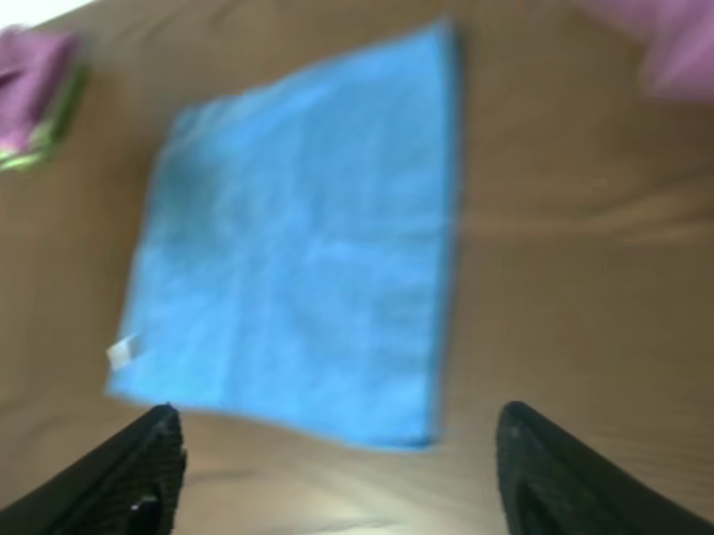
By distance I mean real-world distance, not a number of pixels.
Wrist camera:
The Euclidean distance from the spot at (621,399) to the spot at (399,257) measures 15.1cm.
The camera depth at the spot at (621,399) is 25.4cm.
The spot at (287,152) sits 40.2cm from the camera.
